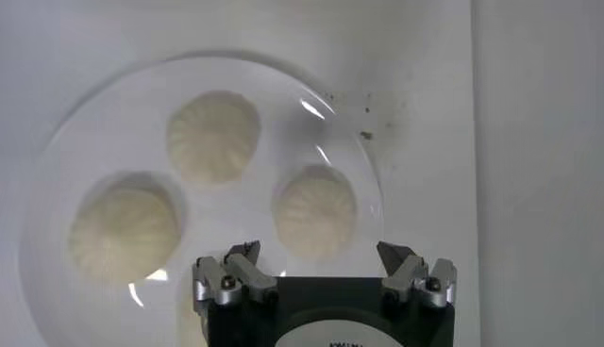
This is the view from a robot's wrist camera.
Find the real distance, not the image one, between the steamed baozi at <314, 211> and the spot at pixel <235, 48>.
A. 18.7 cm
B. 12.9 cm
A. 18.7 cm

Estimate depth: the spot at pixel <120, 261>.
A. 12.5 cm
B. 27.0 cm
B. 27.0 cm

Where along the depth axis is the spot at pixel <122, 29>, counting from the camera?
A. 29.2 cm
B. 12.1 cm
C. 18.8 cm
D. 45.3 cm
A. 29.2 cm

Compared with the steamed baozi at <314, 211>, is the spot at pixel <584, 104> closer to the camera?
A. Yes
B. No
B. No

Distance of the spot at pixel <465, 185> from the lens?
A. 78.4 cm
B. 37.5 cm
B. 37.5 cm

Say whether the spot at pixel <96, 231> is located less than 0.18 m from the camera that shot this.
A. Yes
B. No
B. No

